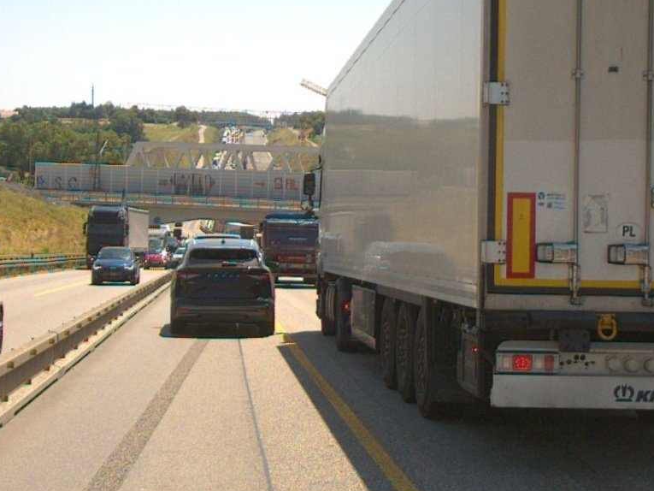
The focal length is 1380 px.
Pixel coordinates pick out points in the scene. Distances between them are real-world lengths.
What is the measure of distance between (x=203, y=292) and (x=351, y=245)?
451 cm

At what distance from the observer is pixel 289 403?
13.3 metres

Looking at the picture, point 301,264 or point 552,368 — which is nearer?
point 552,368

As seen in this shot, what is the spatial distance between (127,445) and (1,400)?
5.39ft

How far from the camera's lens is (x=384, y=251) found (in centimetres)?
1539

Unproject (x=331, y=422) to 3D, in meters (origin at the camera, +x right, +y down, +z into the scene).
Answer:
(0.03, 1.46, 11.98)

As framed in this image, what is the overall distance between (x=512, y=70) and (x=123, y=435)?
423 centimetres

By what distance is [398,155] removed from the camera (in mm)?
14272

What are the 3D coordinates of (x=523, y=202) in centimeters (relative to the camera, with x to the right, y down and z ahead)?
(128, -27, 913)

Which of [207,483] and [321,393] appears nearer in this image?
[207,483]

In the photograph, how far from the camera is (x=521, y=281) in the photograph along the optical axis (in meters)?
9.08

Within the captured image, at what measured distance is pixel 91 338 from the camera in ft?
63.2

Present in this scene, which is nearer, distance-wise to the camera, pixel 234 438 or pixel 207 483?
pixel 207 483

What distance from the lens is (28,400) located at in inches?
493

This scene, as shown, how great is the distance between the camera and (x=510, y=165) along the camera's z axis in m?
9.12

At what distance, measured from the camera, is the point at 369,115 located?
1689 cm

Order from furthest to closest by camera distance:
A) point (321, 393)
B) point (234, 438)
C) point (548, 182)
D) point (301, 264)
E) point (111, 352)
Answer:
point (301, 264), point (111, 352), point (321, 393), point (234, 438), point (548, 182)

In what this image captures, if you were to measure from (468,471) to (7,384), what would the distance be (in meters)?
4.49

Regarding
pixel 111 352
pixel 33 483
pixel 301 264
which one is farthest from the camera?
pixel 301 264

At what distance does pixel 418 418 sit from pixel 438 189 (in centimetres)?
205

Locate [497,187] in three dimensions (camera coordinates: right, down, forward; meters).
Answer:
(1.14, -0.37, 9.32)

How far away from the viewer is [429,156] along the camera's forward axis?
12207 mm

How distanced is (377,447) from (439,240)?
1.97 m
